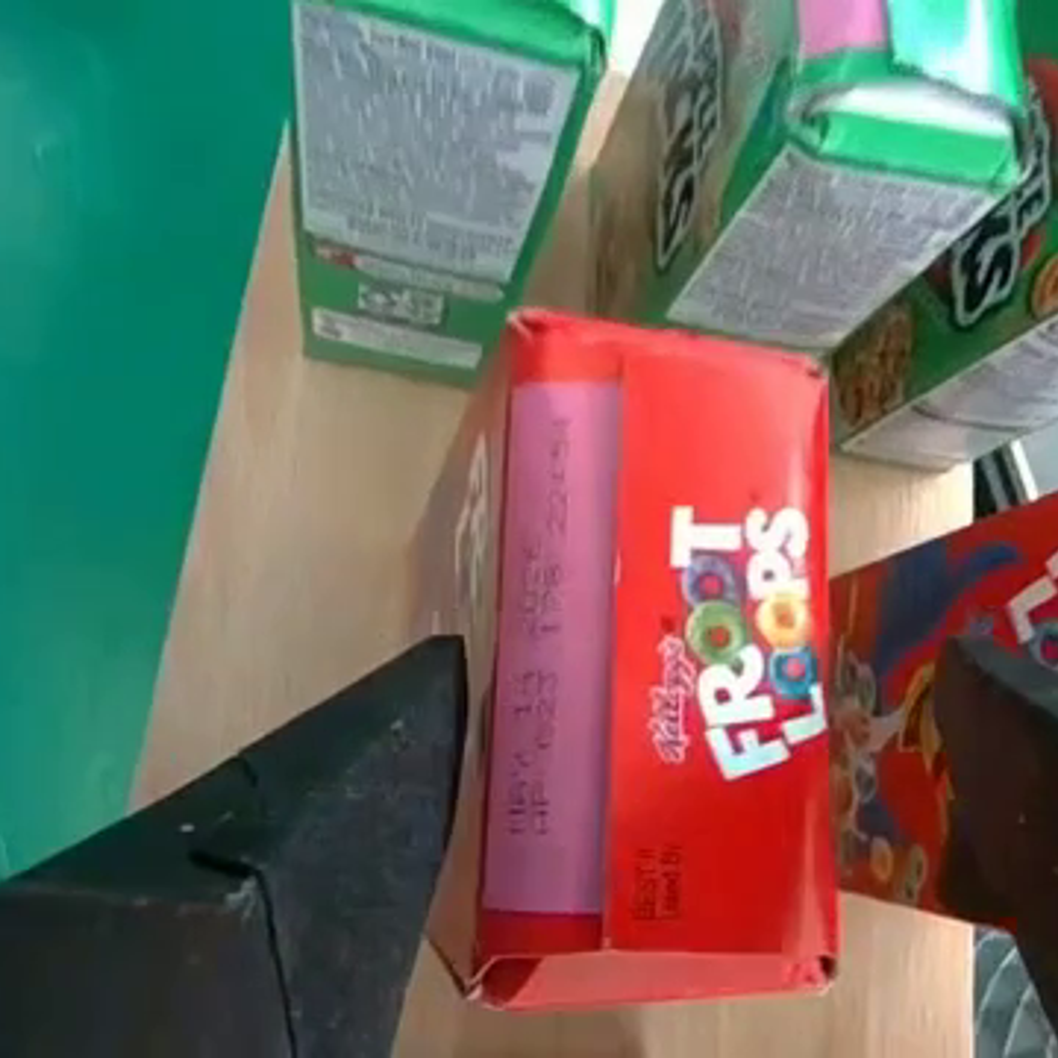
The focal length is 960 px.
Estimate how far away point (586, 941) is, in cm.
9.2
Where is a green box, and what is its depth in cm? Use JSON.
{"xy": [442, 86], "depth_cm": 12.7}
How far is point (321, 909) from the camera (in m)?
0.068
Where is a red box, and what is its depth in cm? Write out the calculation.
Location: (618, 548)
Endpoints: (617, 328), (630, 1001)
Span in pixels = √((630 − 617)² + (1001 − 328)²) = 673 px
Physical span ≈ 7.1 cm
Depth = focal length × physical span ÷ span in pixels = 960 × 7.1 ÷ 673 = 10.1 cm
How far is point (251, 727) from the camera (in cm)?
20.0
